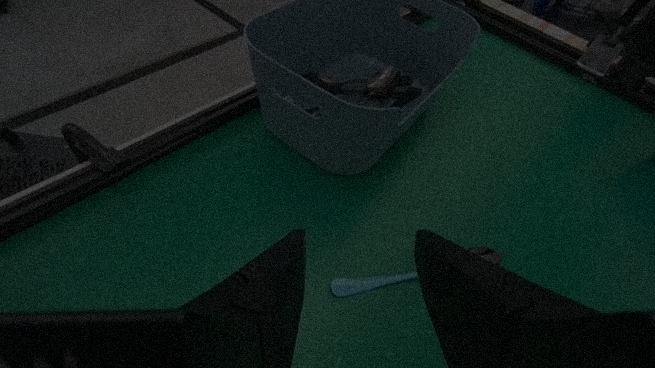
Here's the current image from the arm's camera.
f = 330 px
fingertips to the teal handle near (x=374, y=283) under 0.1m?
no
